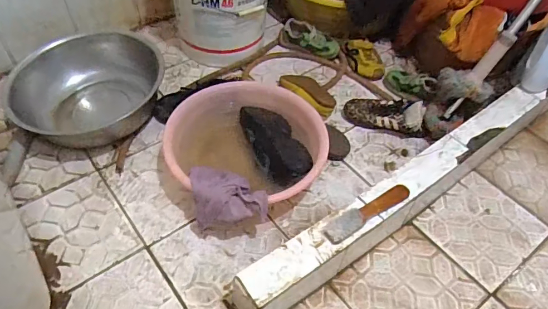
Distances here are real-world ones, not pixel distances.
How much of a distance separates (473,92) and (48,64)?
105.0 centimetres

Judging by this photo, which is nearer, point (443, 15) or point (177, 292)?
point (177, 292)

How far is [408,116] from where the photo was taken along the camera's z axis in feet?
3.563

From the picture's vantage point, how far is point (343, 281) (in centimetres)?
85.3

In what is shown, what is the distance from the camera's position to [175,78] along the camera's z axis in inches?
47.86

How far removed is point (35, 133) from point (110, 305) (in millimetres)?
476

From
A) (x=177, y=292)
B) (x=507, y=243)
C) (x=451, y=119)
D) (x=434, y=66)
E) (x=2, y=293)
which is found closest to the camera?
(x=2, y=293)

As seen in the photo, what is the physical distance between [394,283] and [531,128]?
62.4 centimetres

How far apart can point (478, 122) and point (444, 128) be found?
0.268ft

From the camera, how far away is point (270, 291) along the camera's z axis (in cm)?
71.1

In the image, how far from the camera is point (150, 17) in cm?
134.8

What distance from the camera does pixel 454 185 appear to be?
3.343ft

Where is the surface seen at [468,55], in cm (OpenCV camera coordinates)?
(48.6, -24.8, 106.4)

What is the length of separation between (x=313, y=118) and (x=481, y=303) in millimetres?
513

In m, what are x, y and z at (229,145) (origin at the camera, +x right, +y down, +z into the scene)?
(-0.104, -0.020, 0.999)

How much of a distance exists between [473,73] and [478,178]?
0.263m

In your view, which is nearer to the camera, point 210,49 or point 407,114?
point 407,114

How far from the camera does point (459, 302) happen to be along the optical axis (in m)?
0.840

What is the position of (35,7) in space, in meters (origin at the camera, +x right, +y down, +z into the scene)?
(-0.650, -0.401, 1.161)

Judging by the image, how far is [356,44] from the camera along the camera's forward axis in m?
1.264

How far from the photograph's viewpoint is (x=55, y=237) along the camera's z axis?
891 millimetres

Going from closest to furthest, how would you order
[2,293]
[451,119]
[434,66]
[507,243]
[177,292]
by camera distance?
[2,293] < [177,292] < [507,243] < [451,119] < [434,66]

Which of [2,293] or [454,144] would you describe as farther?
[454,144]
